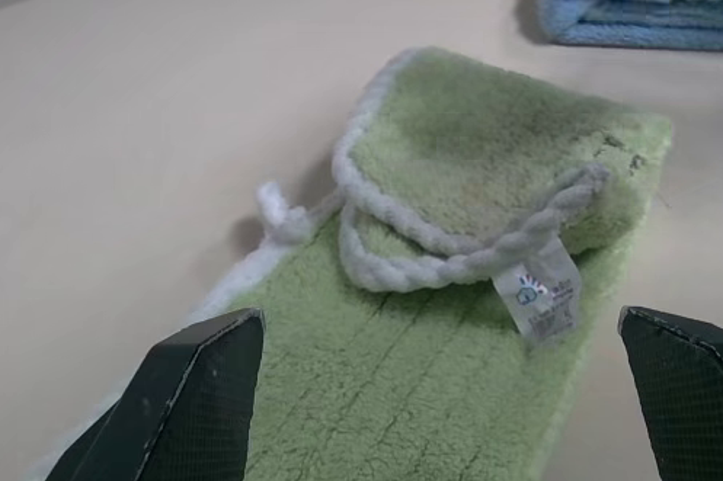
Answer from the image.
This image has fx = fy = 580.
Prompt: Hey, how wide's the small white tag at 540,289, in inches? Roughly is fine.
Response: 1

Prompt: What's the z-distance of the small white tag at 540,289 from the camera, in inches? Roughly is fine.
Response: 7

